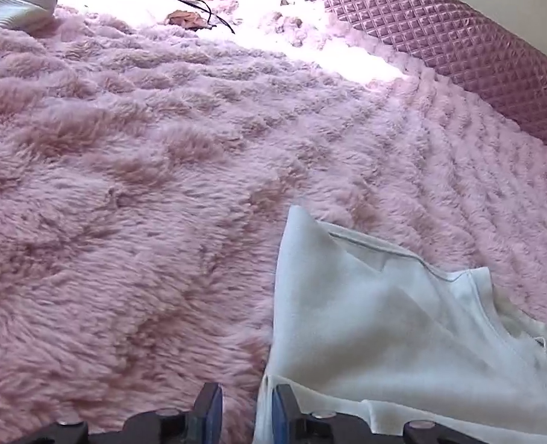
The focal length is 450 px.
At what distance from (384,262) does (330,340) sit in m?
0.11

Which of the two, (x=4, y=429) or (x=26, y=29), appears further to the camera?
(x=26, y=29)

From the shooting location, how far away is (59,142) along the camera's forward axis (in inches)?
10.22

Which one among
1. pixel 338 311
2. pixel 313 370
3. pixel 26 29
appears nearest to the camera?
pixel 313 370

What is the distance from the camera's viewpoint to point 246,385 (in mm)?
164

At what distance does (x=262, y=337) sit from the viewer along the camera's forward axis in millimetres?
190

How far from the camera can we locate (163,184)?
0.878ft

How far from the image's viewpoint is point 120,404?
13.5cm

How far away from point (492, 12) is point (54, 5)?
6.270ft

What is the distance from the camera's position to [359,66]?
1326 mm

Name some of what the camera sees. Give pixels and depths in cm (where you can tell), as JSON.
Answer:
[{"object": "fluffy pink blanket", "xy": [61, 192], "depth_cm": 21.8}, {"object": "small white T-shirt", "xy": [393, 337], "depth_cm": 22.5}, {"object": "black cord", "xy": [206, 12]}]

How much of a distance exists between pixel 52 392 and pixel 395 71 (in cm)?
145.3

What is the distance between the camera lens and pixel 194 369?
0.16 m

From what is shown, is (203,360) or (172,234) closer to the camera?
(203,360)

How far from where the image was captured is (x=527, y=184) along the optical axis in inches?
47.80

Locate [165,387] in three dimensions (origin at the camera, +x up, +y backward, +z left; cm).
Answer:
(-5.8, -14.8, 3.8)

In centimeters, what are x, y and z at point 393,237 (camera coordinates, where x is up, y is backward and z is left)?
(-1.1, -35.1, -9.6)

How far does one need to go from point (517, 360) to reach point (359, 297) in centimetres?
13.2
